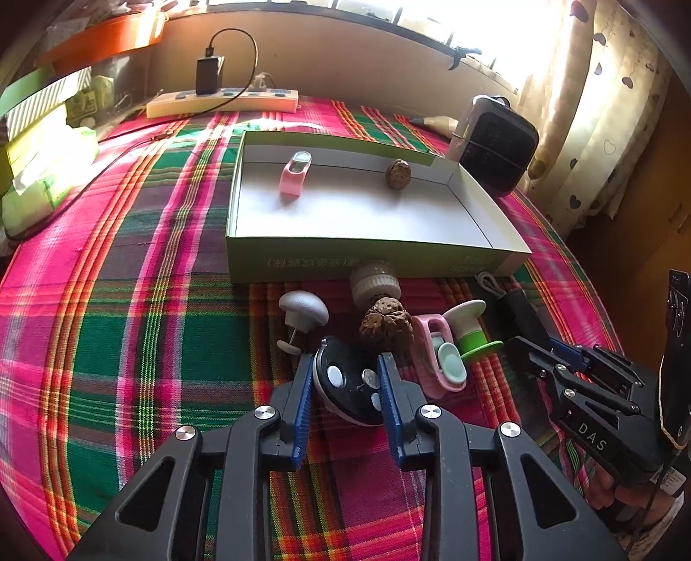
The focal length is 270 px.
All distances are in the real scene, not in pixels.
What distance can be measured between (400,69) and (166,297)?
631 mm

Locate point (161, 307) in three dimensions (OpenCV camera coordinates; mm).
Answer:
(-102, 8, 122)

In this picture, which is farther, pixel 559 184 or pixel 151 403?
pixel 559 184

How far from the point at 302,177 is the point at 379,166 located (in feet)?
0.345

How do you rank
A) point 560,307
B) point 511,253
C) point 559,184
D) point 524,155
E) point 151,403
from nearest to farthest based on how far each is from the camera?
point 151,403 < point 511,253 < point 560,307 < point 524,155 < point 559,184

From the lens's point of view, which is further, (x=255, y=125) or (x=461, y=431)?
(x=255, y=125)

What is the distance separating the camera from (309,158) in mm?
201

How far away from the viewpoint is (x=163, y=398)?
0.318 feet

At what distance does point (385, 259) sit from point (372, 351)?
5.6 cm

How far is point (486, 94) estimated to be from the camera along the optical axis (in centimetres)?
47.1

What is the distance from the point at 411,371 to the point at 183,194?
212mm

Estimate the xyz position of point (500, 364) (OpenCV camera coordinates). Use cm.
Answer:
(10.8, 4.9, 15.8)

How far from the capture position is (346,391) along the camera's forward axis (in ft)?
0.336

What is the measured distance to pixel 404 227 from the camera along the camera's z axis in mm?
212

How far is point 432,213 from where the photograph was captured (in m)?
0.239

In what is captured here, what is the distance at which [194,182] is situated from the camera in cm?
18.7

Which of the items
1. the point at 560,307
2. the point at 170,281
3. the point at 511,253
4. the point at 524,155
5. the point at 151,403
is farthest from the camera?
the point at 524,155

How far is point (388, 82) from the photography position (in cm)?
45.7

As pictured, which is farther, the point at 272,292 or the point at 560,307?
the point at 560,307

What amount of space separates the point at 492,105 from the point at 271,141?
266 millimetres

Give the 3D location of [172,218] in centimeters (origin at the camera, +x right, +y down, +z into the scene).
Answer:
(-12.5, -5.5, 15.8)

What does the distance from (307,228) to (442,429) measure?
15.2 cm

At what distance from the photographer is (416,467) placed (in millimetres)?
64
